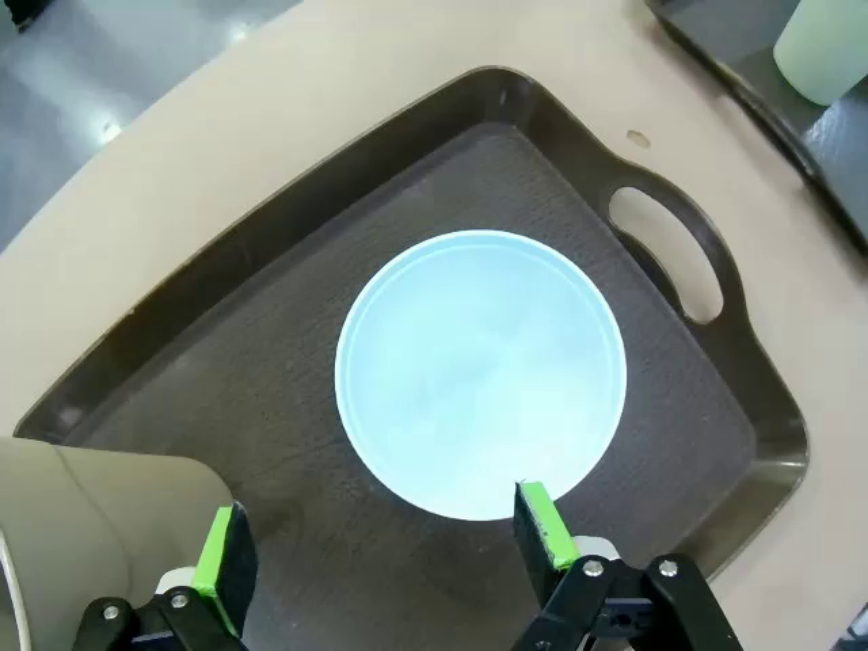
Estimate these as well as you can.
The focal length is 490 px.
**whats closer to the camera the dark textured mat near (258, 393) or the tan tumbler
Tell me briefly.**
The nearer one is the tan tumbler.

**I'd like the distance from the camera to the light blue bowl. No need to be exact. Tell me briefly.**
Roughly 187 mm from the viewpoint.

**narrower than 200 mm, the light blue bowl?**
Yes

